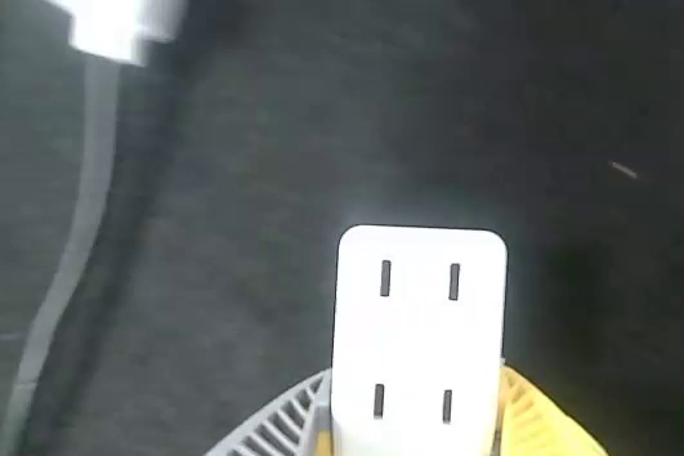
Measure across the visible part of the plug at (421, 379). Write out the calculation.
Real size ≈ 3.1 cm
Endpoints: (333, 375), (497, 384)
Size in the image = √((497 − 333)² + (384 − 375)²) = 164 px
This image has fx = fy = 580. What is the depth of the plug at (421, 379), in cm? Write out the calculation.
Depth = focal length × real size ÷ size in the image = 580 × 3.1 ÷ 164 = 11.0 cm
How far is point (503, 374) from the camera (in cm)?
11.6
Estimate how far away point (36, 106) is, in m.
0.15
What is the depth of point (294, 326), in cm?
14.2
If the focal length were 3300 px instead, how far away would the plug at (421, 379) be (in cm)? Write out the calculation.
Depth = focal length × real size ÷ size in the image = 3300 × 3.1 ÷ 164 = 62.4 cm
